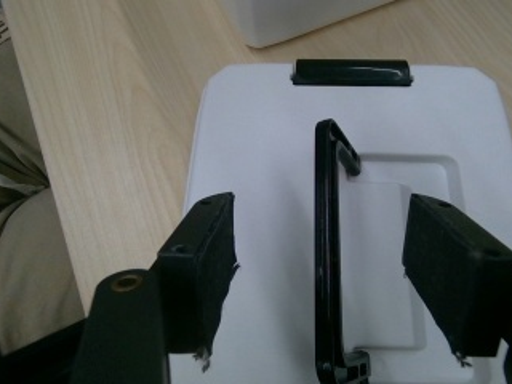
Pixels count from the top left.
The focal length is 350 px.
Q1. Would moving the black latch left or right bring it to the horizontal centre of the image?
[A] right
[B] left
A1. B

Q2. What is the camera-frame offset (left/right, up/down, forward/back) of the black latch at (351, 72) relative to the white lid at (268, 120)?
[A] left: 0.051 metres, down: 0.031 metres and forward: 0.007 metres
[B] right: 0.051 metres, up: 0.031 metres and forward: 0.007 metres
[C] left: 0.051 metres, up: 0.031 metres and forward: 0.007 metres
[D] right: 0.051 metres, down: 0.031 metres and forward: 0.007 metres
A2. B

